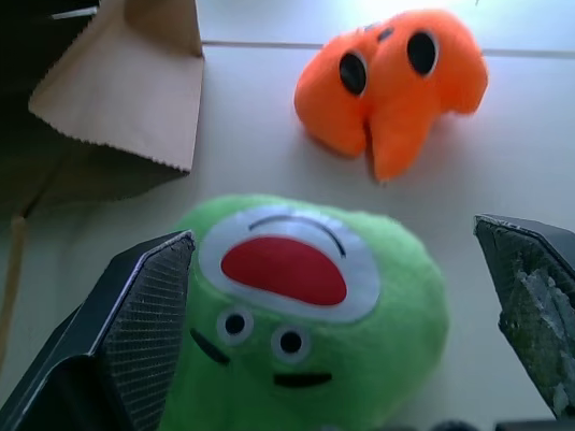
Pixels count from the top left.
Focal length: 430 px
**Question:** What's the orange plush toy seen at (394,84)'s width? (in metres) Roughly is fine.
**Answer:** 0.09

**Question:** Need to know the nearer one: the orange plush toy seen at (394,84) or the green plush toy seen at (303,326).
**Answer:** green plush toy

